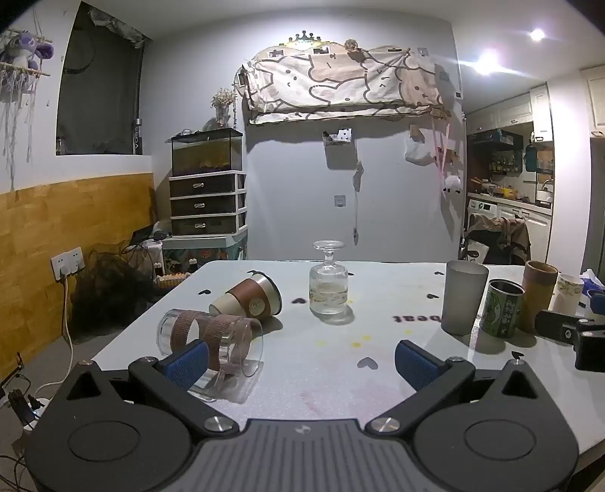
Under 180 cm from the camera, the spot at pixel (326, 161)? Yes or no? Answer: yes
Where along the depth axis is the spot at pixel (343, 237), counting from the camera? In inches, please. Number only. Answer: 54.8
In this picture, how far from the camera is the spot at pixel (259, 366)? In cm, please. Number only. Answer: 37.1
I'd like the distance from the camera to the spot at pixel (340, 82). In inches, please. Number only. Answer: 43.4
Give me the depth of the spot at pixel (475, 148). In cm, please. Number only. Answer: 284.4
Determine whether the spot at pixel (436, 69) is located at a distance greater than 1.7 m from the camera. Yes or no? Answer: no
